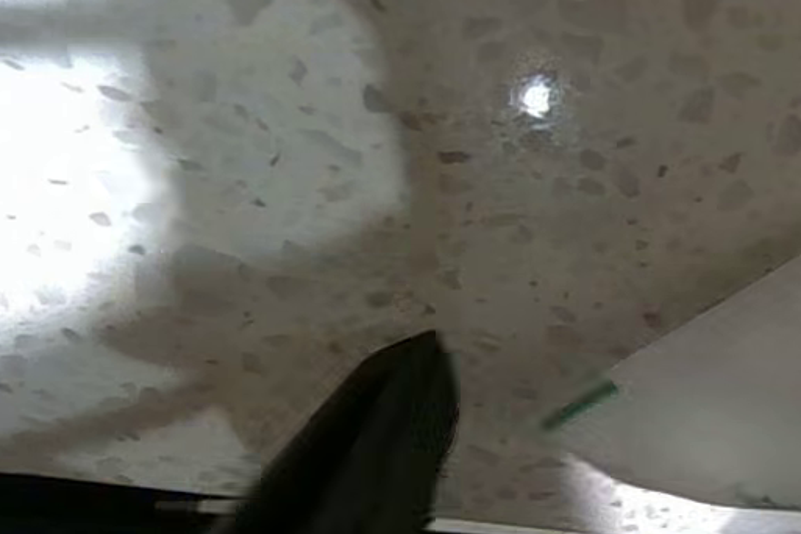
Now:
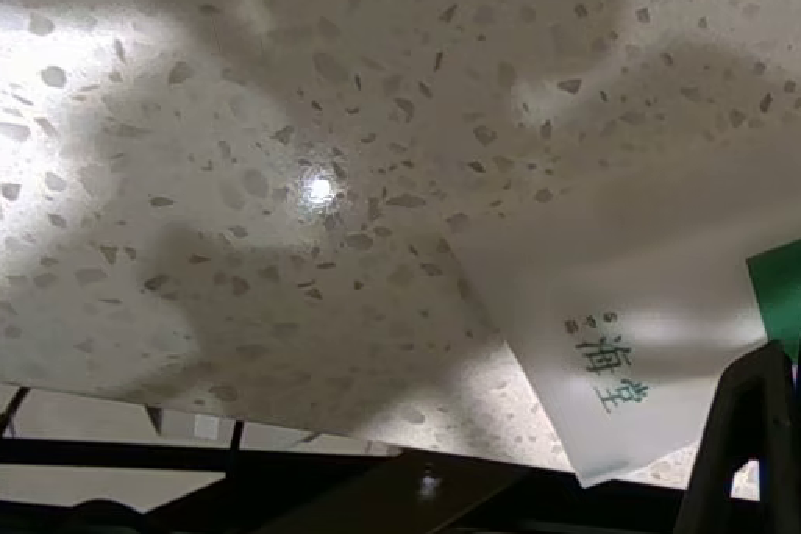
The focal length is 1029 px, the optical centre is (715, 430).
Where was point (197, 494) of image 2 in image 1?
hidden
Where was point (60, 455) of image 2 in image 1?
hidden
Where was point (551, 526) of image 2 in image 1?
out of view
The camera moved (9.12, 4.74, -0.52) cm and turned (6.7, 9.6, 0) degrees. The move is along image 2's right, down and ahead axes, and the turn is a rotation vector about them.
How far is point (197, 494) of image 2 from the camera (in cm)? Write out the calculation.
Same point in image 1: hidden, so can't triangulate
Estimated depth: about 32.5 cm
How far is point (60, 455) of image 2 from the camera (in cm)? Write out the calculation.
Same point in image 1: hidden, so can't triangulate
Estimated depth: about 31.6 cm
